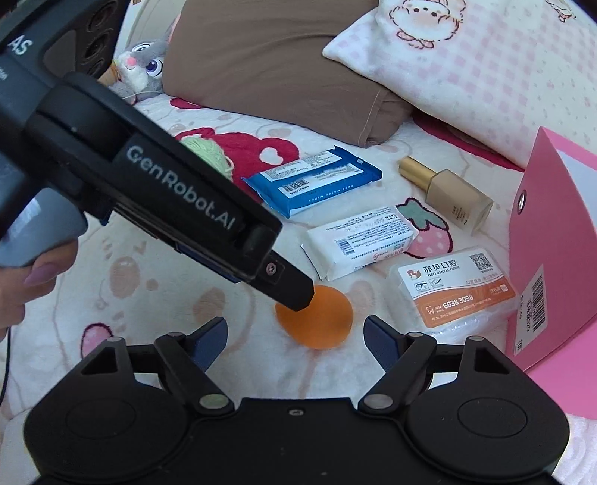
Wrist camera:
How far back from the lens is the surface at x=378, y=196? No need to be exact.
About 0.27 meters from the camera.
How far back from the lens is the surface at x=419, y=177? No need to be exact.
About 0.27 meters from the camera.
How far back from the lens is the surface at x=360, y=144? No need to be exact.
About 0.33 meters from the camera.
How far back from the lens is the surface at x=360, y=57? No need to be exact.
About 0.31 meters from the camera.
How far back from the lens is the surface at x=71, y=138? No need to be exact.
About 0.04 meters from the camera.
